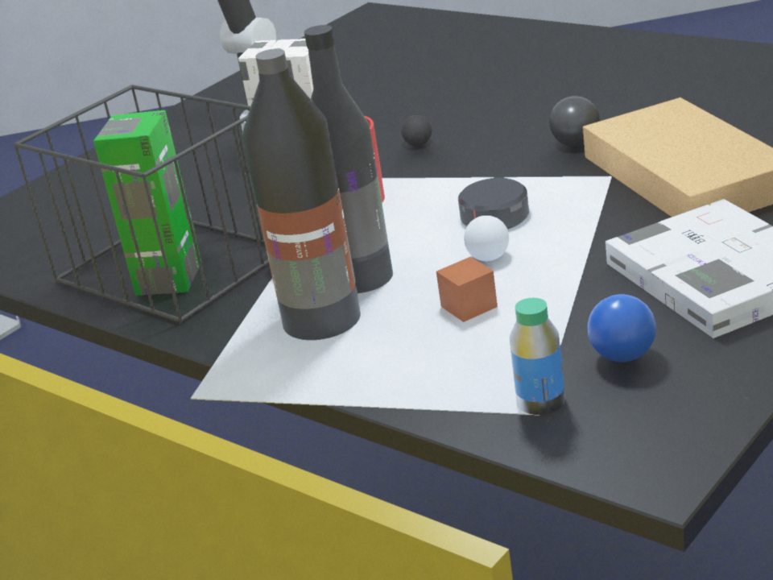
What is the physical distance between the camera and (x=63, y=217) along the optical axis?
1818mm

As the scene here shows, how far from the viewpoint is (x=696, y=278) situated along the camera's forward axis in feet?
4.543

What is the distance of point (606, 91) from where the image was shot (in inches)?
76.01

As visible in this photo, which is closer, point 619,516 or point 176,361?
point 619,516

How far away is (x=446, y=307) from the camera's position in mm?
1454

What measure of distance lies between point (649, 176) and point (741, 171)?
10.9 cm

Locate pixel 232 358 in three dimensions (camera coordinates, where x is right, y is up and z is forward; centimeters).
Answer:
(-16.6, -7.4, 143.3)

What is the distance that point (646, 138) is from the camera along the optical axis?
1.663m

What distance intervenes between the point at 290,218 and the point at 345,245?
8.0 cm

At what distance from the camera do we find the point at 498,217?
5.207ft

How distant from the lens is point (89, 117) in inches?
157.39

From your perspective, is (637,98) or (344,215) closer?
(344,215)

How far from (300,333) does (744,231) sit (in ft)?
1.631

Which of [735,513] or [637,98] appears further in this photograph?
[735,513]

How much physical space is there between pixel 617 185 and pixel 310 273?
0.466m

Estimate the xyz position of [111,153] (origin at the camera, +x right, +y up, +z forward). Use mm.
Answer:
(-309, 153, 1495)

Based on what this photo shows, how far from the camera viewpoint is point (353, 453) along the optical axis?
2.357 m
